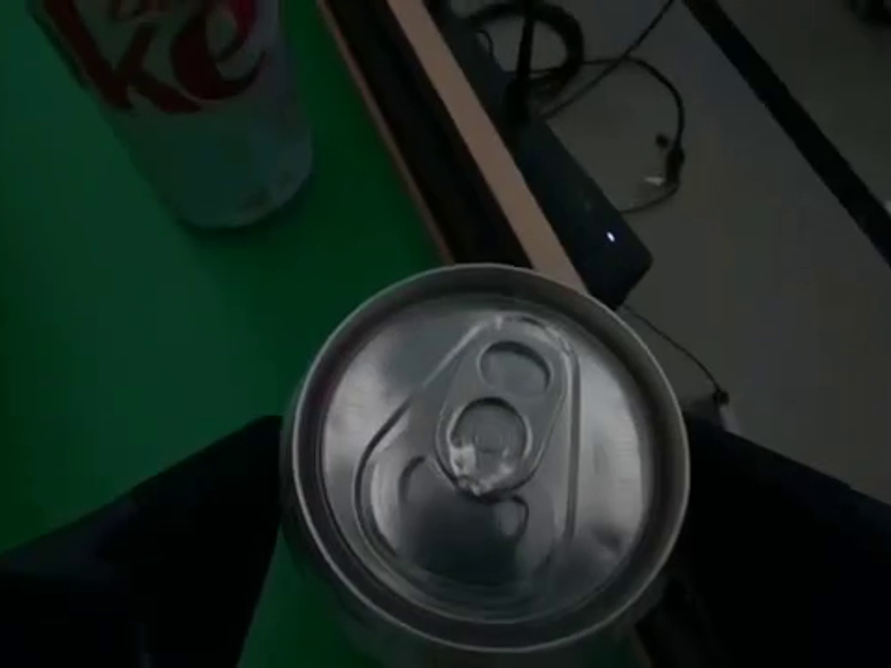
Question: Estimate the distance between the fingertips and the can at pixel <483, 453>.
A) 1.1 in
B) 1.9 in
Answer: A

